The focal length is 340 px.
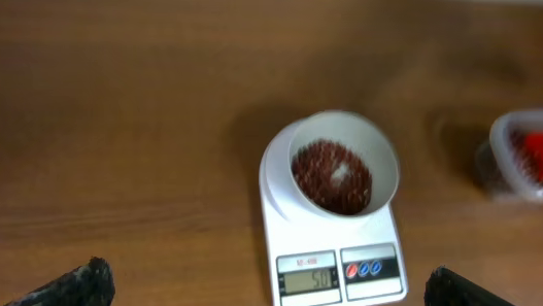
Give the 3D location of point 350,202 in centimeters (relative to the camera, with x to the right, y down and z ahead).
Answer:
(8.9, 5.6, 37.2)

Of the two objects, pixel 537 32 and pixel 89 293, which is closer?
pixel 89 293

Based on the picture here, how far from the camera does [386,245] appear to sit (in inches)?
14.87

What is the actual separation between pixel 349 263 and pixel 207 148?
217 millimetres

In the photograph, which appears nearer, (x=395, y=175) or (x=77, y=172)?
(x=395, y=175)

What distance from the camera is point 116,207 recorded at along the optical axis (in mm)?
374

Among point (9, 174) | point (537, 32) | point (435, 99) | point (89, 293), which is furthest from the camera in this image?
point (537, 32)

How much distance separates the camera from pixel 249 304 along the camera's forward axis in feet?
1.151

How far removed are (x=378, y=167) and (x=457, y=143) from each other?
0.186 metres

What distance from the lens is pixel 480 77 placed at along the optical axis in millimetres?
547

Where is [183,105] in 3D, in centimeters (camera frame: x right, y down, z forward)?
(-11.5, -6.2, 44.2)

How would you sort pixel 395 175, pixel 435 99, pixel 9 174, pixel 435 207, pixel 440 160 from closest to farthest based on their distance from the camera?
pixel 395 175, pixel 9 174, pixel 435 207, pixel 440 160, pixel 435 99

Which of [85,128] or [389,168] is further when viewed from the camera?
[85,128]

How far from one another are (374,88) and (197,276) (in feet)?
1.179

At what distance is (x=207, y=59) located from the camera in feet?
1.574

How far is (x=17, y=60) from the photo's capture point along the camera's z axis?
435mm

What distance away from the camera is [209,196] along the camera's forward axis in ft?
1.296

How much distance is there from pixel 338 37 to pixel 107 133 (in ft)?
1.204

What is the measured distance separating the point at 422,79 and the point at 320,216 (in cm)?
31.2

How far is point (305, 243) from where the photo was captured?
1.192ft

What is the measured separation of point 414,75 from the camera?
52.5cm

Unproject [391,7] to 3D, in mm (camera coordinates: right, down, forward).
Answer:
(208, -253, 587)

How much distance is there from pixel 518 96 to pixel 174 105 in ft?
1.776
